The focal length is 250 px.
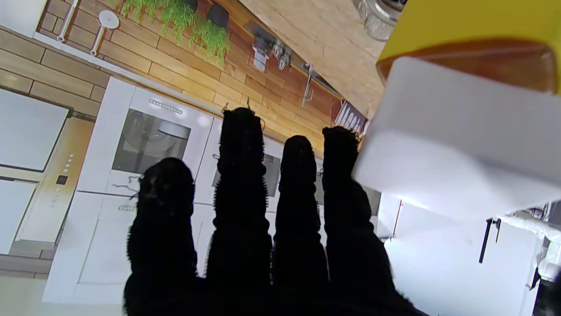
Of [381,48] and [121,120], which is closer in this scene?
[121,120]

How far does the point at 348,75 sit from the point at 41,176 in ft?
2.232

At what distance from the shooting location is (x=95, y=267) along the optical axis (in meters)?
0.444

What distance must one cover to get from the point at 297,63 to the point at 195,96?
1.242 ft

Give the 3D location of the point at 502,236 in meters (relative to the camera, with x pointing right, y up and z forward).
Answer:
(1.947, -0.688, 2.120)

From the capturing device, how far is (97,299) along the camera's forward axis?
0.451 metres

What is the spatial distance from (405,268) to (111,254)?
9.336ft

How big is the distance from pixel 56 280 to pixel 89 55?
15.18 inches

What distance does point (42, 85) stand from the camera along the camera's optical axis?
0.381m

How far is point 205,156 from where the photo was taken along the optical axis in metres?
0.589

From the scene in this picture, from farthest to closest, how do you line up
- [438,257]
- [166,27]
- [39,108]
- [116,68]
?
1. [438,257]
2. [166,27]
3. [116,68]
4. [39,108]

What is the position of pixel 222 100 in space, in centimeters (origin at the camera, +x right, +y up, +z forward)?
(-14.2, 14.3, 60.6)

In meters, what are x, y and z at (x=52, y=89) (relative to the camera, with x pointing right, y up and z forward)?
(-0.366, 0.111, 0.390)

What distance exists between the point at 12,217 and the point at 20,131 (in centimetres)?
13.2

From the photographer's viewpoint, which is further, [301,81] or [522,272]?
[522,272]

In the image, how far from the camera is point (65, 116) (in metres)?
0.404

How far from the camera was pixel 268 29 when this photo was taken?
69.1 centimetres

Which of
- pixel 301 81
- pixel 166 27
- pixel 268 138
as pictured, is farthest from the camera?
pixel 301 81

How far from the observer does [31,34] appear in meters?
0.370

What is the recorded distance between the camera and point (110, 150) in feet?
1.483

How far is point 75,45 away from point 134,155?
206mm

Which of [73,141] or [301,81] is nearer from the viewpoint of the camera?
[73,141]

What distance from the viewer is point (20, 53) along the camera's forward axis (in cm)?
36.3
